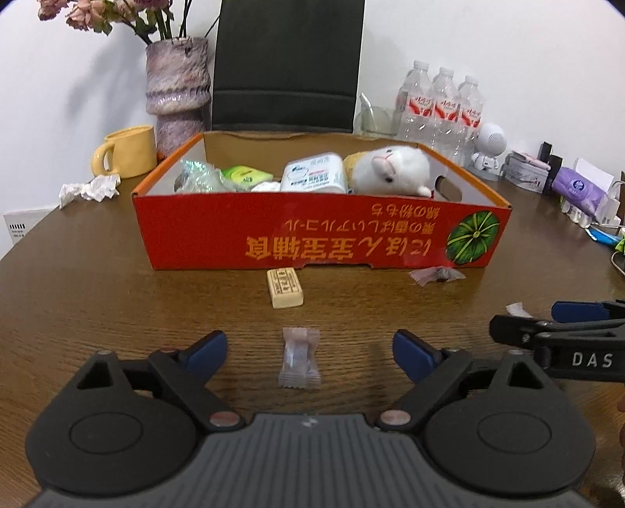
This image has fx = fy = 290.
Query: In the camera image, the yellow mug is present on which side of the cream block at <284, 288>: right or left?
Result: left
Query: If the yellow mug is dragged toward the cream block at <284, 288>, which side of the yellow mug trails, left or right?
Result: left
Query: Zoomed in at the top of this image and scrolling down, which of the yellow mug or the twisted-wrapper candy at <438, 274> comes into view first?
Result: the yellow mug
